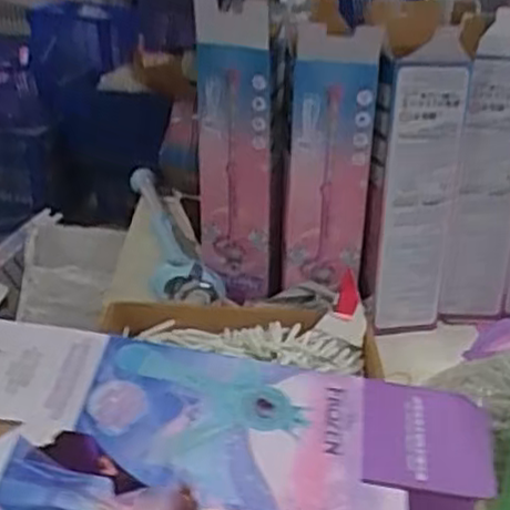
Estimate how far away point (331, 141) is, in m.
1.109
